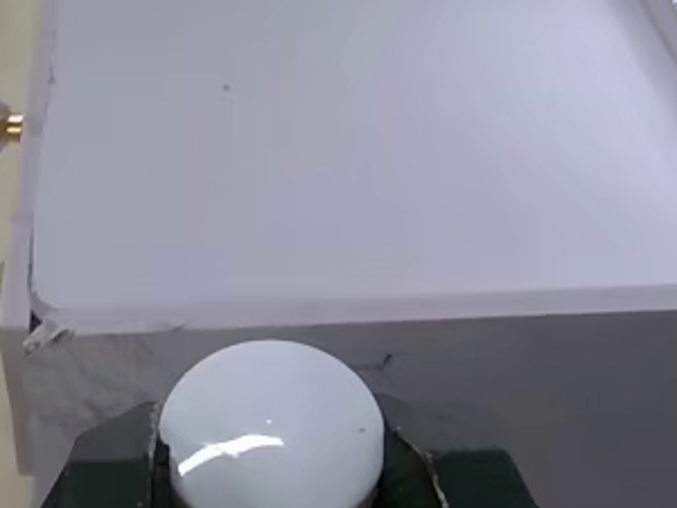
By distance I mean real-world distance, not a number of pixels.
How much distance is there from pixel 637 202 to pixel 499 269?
0.109ft

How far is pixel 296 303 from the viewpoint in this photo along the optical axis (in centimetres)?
13.4

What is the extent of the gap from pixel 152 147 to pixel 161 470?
8.7 cm

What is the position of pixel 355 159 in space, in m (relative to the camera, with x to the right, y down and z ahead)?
(0.003, -0.017, 0.164)

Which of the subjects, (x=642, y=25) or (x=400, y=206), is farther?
(x=642, y=25)

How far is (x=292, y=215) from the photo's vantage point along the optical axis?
0.493 ft

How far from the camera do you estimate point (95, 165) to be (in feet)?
0.494

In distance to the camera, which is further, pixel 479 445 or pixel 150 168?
pixel 150 168

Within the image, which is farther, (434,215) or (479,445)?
(434,215)

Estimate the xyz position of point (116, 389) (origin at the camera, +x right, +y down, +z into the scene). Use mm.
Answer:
(-35, 21, 135)

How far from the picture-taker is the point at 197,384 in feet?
0.285

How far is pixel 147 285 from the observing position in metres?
0.133

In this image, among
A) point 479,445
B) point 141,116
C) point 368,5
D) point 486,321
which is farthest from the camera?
point 368,5

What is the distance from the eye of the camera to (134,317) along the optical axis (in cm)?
12.8

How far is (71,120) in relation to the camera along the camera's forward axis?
158 mm

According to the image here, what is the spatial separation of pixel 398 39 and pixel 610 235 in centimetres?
6.4

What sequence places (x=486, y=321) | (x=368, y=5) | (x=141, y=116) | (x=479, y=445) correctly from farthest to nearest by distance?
(x=368, y=5), (x=141, y=116), (x=486, y=321), (x=479, y=445)

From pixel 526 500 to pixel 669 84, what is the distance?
0.142 meters

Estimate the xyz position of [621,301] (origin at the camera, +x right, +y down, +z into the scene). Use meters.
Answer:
(0.042, 0.008, 0.143)

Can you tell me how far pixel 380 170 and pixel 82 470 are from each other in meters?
0.096

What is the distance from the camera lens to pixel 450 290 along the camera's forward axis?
143 millimetres

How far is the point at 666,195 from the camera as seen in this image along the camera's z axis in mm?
169

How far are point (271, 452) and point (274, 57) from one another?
11.6 cm
